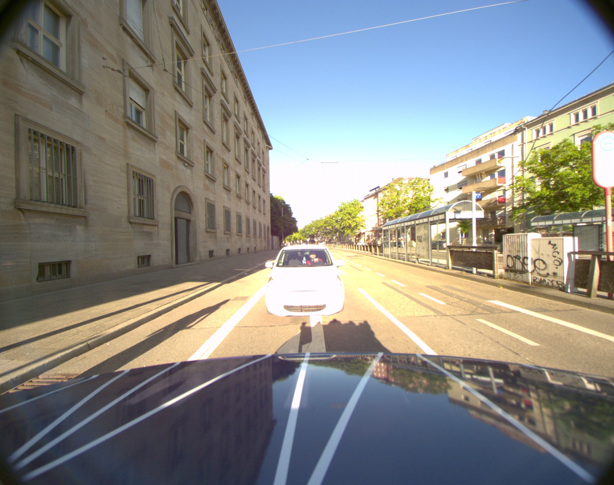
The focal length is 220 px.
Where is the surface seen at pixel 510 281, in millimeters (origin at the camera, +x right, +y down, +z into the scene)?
(6231, 1127, 6627)

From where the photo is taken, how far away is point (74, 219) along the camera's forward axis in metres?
6.76

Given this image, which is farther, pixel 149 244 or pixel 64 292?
pixel 149 244

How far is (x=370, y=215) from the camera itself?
66585 millimetres

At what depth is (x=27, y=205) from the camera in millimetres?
5685

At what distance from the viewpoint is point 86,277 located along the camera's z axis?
23.6 feet

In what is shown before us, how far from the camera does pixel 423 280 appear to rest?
850cm

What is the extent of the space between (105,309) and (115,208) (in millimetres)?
4876

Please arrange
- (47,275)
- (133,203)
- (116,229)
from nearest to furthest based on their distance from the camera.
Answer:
1. (47,275)
2. (116,229)
3. (133,203)

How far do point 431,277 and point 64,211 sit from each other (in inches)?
515

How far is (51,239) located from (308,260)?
7471 mm

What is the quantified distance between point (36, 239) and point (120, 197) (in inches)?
125

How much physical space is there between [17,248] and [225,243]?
13.5m

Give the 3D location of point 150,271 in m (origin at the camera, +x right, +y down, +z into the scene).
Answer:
(-7.33, 1.22, 10.04)

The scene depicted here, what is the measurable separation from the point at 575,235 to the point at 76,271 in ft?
86.1

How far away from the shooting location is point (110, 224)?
812 centimetres

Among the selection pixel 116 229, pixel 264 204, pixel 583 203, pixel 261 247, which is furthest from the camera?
pixel 264 204

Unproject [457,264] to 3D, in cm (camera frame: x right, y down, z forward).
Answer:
(617, 81, 894)

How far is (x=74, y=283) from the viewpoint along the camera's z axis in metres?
6.80

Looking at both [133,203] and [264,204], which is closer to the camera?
[133,203]

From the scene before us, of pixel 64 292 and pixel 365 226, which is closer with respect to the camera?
pixel 64 292

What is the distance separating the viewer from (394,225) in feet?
50.0

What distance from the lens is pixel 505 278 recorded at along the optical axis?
673 centimetres
